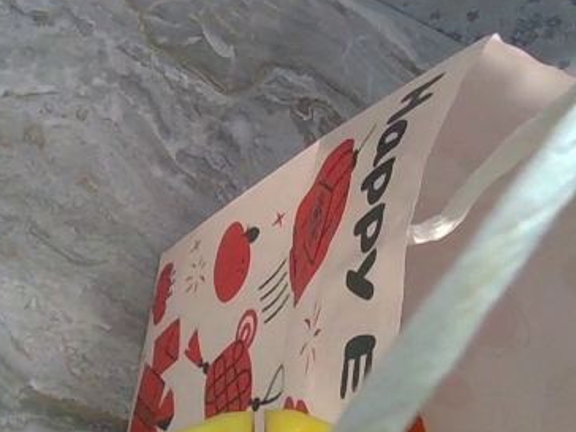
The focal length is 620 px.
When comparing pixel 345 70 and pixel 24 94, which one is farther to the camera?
pixel 345 70

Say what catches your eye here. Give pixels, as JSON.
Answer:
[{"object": "string handle", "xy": [477, 288]}]

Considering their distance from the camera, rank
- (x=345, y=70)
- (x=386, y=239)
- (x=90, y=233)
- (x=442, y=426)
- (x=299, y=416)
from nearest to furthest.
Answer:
(x=299, y=416), (x=386, y=239), (x=442, y=426), (x=90, y=233), (x=345, y=70)

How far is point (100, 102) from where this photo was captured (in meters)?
0.397

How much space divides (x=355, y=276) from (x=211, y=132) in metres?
0.300

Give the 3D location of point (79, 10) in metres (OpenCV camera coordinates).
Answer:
(-0.141, -0.140, 0.410)

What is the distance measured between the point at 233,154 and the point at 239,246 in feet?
0.593

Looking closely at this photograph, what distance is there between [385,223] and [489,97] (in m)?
0.071

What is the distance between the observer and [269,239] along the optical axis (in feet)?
0.766

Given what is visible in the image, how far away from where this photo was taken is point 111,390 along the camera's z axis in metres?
0.344

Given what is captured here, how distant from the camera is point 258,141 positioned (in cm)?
44.5

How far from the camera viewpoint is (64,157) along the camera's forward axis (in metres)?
0.373

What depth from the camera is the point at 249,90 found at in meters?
0.455

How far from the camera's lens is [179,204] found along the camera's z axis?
399mm

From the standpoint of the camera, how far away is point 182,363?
27.8 centimetres

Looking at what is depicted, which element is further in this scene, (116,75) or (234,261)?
(116,75)

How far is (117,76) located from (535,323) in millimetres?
293

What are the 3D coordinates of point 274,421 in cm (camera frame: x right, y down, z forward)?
(-0.2, 2.8, 8.3)
